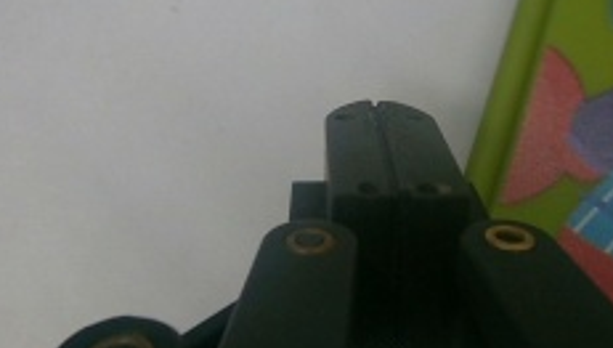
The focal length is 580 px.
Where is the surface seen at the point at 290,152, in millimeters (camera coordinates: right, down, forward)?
(-3, -4, 121)

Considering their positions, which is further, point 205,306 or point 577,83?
point 205,306

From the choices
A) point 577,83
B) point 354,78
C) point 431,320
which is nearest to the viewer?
point 431,320

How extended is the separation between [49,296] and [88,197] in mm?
24

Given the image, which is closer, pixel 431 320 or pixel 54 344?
pixel 431 320

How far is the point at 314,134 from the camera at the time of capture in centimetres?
12.0

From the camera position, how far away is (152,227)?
129 millimetres

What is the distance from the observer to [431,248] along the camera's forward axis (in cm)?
7.6

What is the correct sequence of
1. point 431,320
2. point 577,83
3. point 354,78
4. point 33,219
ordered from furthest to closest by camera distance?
point 33,219, point 354,78, point 577,83, point 431,320

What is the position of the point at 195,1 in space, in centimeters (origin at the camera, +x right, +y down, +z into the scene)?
(-2.6, -4.1, 13.8)

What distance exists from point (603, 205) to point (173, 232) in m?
0.09

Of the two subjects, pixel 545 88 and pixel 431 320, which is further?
pixel 545 88

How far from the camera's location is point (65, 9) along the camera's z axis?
0.15m

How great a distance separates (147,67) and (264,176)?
4.2 cm

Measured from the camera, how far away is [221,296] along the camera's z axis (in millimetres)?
120

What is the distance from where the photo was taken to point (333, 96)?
0.12 meters

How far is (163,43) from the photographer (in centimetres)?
13.9

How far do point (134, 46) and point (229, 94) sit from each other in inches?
1.20

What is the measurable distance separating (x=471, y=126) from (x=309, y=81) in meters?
0.04

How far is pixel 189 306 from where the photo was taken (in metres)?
0.12

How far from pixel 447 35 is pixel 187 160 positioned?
62 millimetres

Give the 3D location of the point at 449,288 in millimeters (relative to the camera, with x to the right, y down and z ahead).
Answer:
(19, 15, 77)

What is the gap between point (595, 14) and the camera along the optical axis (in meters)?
0.10
